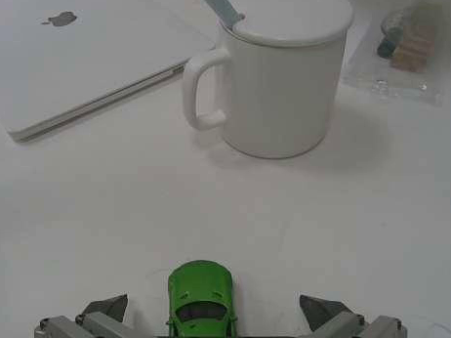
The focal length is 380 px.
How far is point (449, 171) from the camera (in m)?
0.282
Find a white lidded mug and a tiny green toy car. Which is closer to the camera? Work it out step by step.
White lidded mug: at (279, 72), depth ≈ 24.1 cm
Tiny green toy car: at (200, 297), depth ≈ 21.1 cm
Compare the depths: 21.1 < 24.1
Closer to the camera: tiny green toy car
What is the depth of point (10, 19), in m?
0.439
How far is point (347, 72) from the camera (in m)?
0.351
